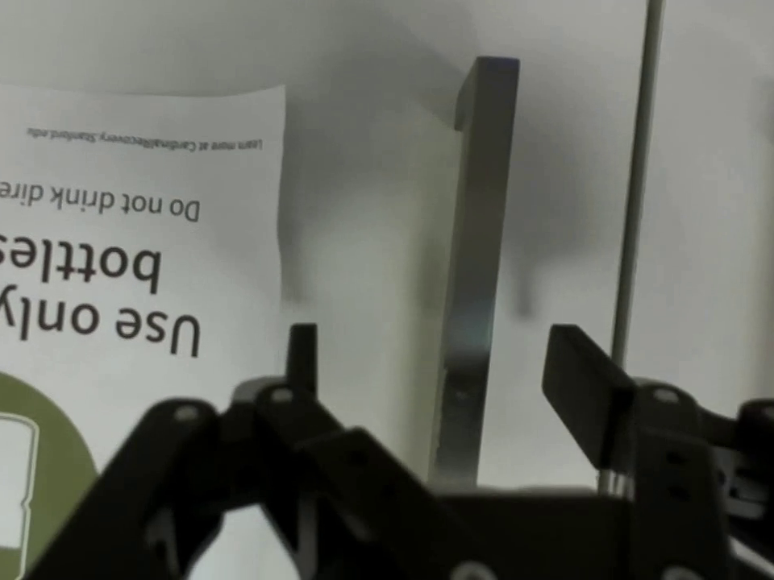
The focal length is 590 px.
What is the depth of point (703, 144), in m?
0.190
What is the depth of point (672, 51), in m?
0.190
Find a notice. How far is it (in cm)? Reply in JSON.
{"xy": [43, 242], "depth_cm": 19.4}
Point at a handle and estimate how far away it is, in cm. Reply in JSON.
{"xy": [477, 209], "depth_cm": 16.9}
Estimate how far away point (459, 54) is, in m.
0.193
